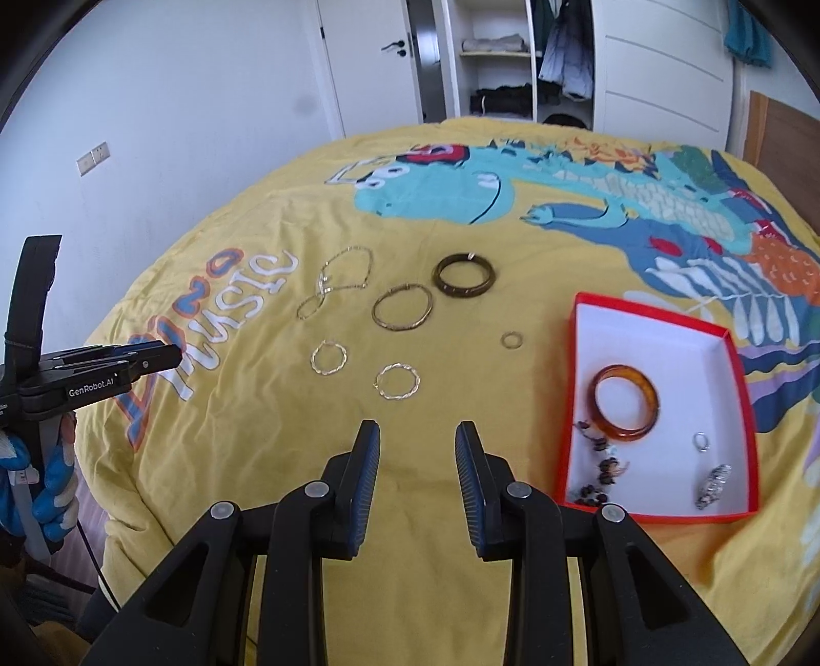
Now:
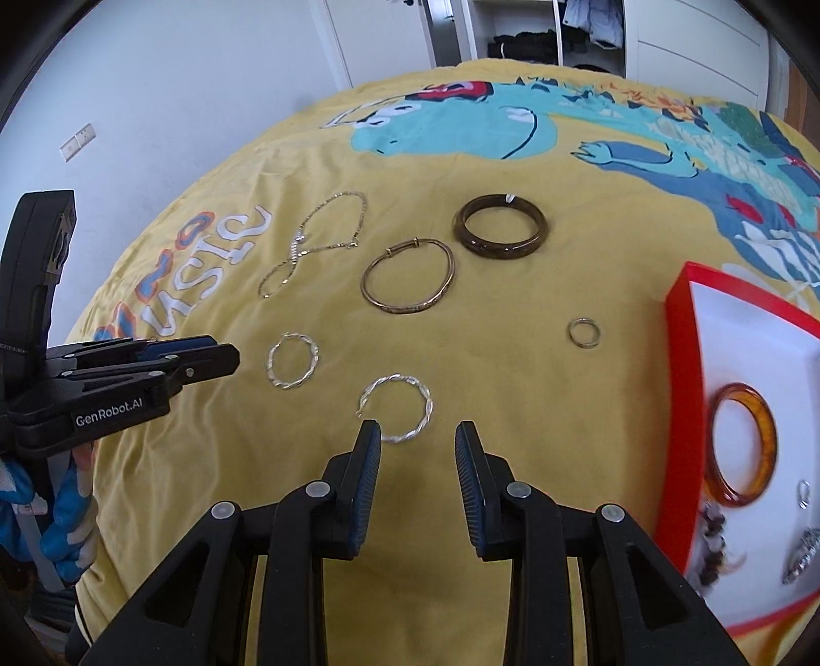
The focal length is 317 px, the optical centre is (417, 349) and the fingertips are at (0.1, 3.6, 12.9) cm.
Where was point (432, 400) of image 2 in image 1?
[419, 377]
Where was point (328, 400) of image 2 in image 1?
[355, 381]
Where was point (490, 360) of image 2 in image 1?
[453, 358]
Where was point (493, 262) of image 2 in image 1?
[457, 299]
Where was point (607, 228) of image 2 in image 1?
[536, 274]
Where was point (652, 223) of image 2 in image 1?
[572, 268]
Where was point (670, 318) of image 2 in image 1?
[570, 329]
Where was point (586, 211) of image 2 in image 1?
[524, 262]
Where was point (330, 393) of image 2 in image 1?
[356, 377]
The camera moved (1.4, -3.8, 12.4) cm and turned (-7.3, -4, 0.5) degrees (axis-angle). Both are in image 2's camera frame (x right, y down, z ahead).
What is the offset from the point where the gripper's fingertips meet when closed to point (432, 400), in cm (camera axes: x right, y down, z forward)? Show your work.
Same point in image 1: (419, 377)
Lens distortion: small
Without the rotation = (419, 377) rotated by (7.3, 4, -0.5) degrees = (441, 336)
Parallax in y = 336 − 400 = -64 px
Pixels from centre = 336 − 349 = -13 px
Depth = (focal length × move down − pixels from centre × move ahead) / parallax = (317 × (-3.8) − (-13) × 12.4) / (-64) = (-1204.6 − (-161.2)) / (-64) = -1043.4 / (-64) = 16.3 cm
Right of the camera = (x − centre x) × depth / focal length = (432 − 417) × 16.3 / 317 = 0.8 cm
Down from the camera = (y − centre y) × depth / focal length = (400 − 349) × 16.3 / 317 = 2.6 cm
Offset = (right, down, depth) − fingertips = (0.8, 2.6, 16.3) − (0.1, 3.6, 12.9) = (0.7, -1.0, 3.4) cm
Between the fingers? no
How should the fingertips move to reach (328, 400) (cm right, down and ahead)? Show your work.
Same point in image 1: (355, 381)
Lens distortion: small
Without the rotation = (355, 381) rotated by (7.3, 4, -0.5) degrees = (378, 341)
Parallax in y = 341 − 400 = -59 px
Pixels from centre = 341 − 349 = -8 px
Depth = (focal length × move down − pixels from centre × move ahead) / parallax = (317 × (-3.8) − (-8) × 12.4) / (-59) = (-1204.6 − (-99.2)) / (-59) = -1105.4 / (-59) = 18.7 cm
Right of the camera ≈ -5.4 cm
Down from the camera ≈ 3.1 cm
Offset = (right, down, depth) − fingertips = (-5.4, 3.1, 18.7) − (0.1, 3.6, 12.9) = (-5.5, -0.5, 5.8) cm
Between the fingers? no
